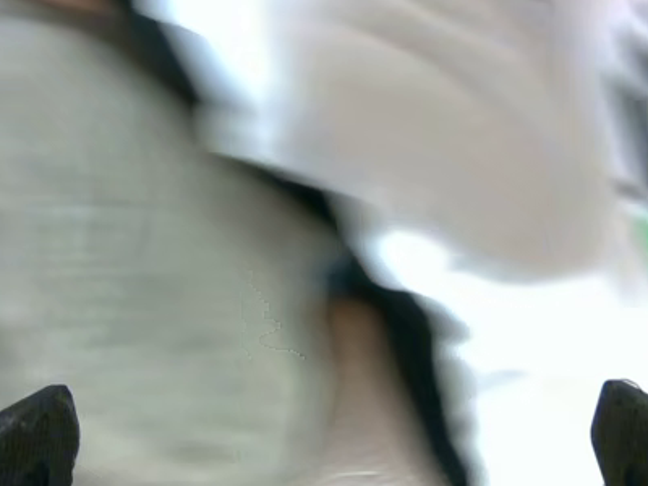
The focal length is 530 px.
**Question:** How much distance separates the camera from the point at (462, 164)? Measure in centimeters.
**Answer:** 20.8

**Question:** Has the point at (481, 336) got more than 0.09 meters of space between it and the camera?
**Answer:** yes

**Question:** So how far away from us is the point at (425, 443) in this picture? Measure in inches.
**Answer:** 8.3

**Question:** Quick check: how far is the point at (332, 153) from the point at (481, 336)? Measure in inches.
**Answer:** 3.7

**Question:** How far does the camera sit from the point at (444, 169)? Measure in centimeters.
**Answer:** 21.0

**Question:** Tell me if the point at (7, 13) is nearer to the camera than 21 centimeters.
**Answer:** no

